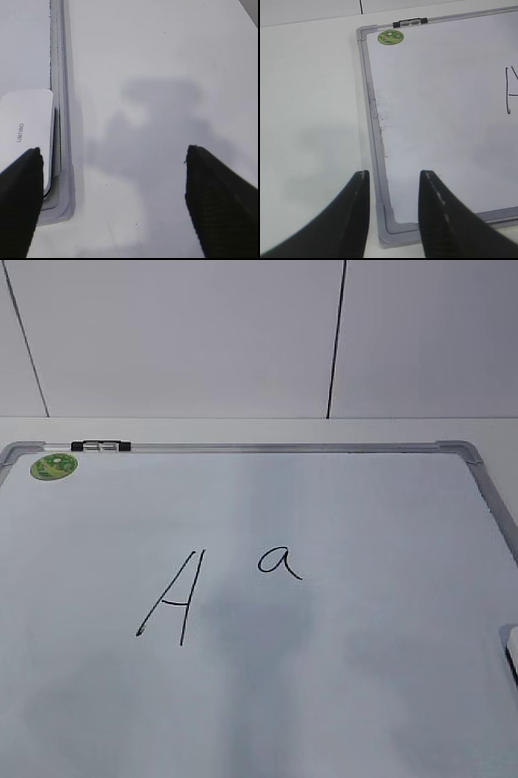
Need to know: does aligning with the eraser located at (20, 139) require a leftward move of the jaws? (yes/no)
Yes.
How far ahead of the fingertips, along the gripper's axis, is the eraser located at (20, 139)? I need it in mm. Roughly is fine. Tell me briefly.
168 millimeters or so.
